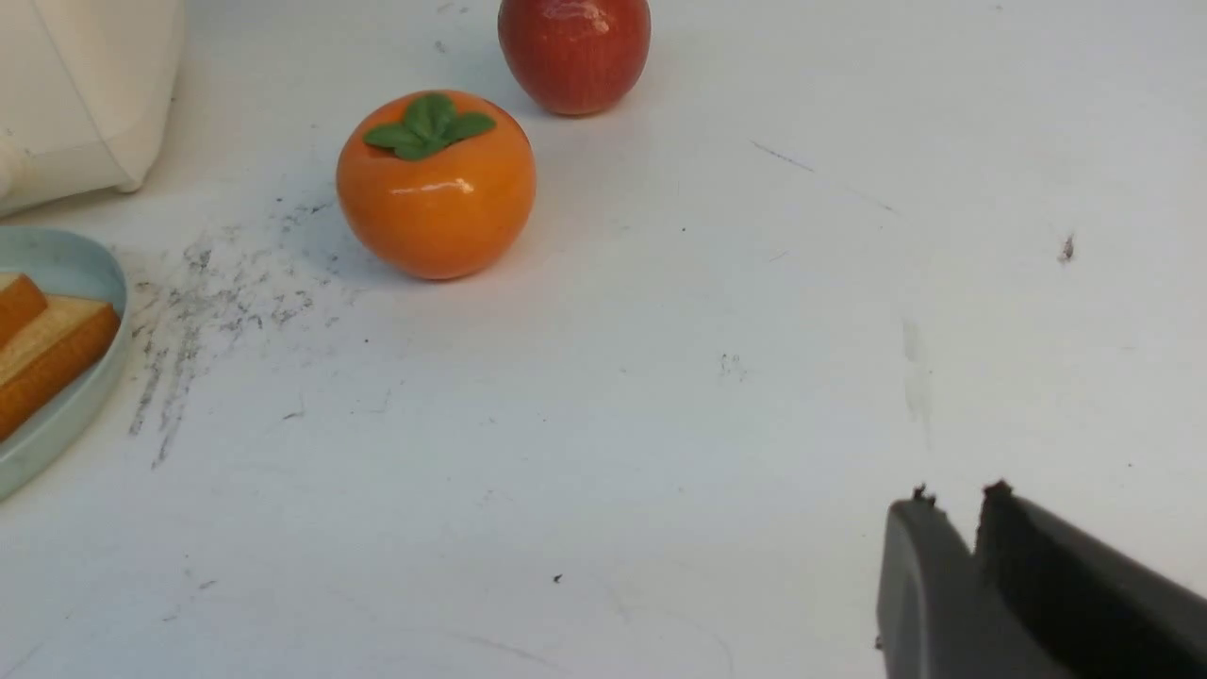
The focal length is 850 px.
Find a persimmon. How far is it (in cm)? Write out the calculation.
Location: (438, 166)
Opposite edges: (357, 127), (518, 234)
Size in the image = √((518 − 357)² + (234 − 127)²) = 193 px
Actual size ≈ 8.0 cm
Distance from the camera = focal length × actual size ÷ size in the image = 850 × 8.0 ÷ 193 = 35.2 cm
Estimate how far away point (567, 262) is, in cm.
37.8
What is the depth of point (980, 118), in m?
0.440
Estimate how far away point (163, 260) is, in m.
0.401
